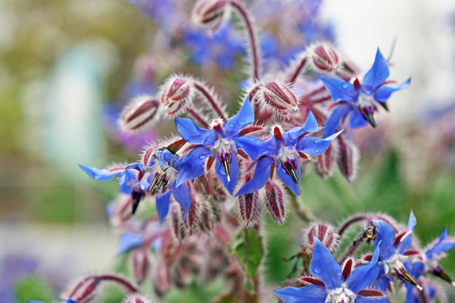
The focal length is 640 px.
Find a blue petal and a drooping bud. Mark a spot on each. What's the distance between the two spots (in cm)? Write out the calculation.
Blue petal: at (325, 266), depth ≈ 12.6 cm
Drooping bud: at (275, 201), depth ≈ 13.9 cm
Difference in the image plane ≈ 1.5 cm
Depth difference = 13.9 - 12.6 = 1.3 cm
Distance = √(difference in the image plane² + depth difference²) = √(1.5² + 1.3²) = 2.0 cm
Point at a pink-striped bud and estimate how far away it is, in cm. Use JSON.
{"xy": [347, 158], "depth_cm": 15.7}
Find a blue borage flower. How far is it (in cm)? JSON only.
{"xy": [281, 154], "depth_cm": 12.9}
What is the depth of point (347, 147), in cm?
15.6
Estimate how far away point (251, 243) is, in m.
0.15
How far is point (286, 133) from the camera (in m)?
0.13
